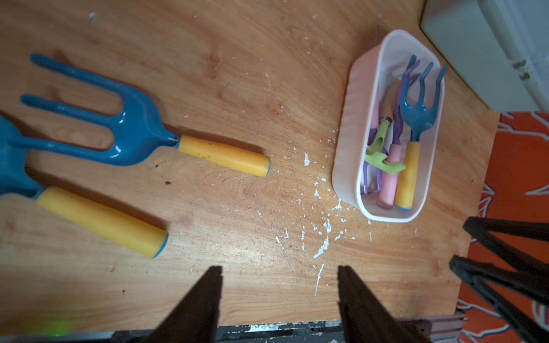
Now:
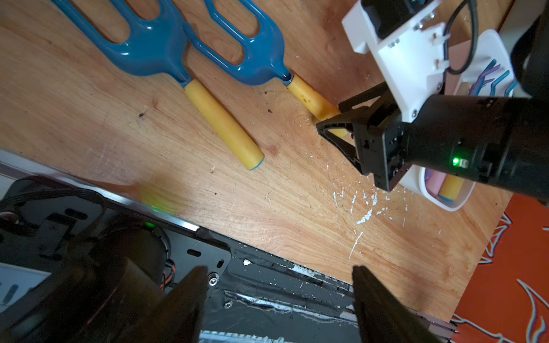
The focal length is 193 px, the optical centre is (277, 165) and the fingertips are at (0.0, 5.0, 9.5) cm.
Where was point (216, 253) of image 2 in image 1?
out of view
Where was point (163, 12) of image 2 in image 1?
out of view
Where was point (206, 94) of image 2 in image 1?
[68, 196]
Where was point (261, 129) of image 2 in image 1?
[162, 204]
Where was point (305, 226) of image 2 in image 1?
[251, 283]
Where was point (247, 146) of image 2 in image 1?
[136, 235]
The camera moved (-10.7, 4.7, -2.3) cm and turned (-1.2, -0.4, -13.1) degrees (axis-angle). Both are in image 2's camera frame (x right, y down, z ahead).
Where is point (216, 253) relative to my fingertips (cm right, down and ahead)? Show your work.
Match in image 1: out of view, so can't triangulate
Depth by eye ≈ 23.0 cm
Right of the camera ≈ -7.4 cm
Down from the camera ≈ 9.9 cm
From the fingertips = (right, down, depth) − fingertips = (-7.4, 9.9, 23.0) − (0.0, 5.0, 9.5) = (-7.4, 4.9, 13.5) cm
Would closing now pinch that exact spot? no
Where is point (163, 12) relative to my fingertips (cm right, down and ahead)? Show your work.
Match in image 1: out of view, so can't triangulate
Depth by eye ≈ 16.7 cm
Right of the camera ≈ -10.0 cm
Down from the camera ≈ -12.5 cm
From the fingertips = (right, down, depth) − fingertips = (-10.0, -12.5, 16.7) − (0.0, 5.0, 9.5) = (-10.0, -17.5, 7.2) cm
Would closing now pinch that exact spot? no
